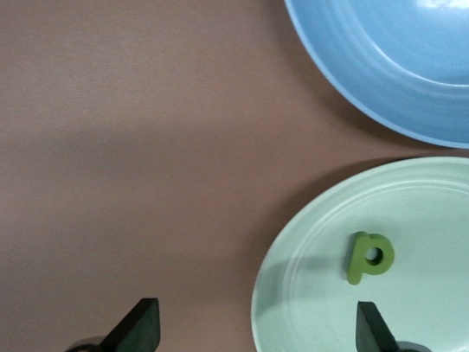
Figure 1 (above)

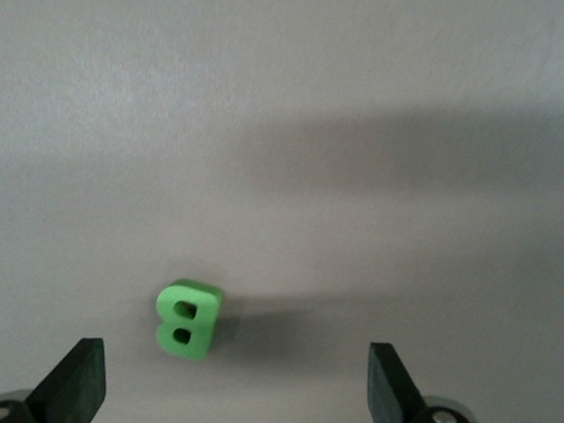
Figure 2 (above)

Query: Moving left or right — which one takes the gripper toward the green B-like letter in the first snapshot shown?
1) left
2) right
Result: 2)
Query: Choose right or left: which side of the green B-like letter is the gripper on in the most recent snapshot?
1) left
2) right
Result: 2)
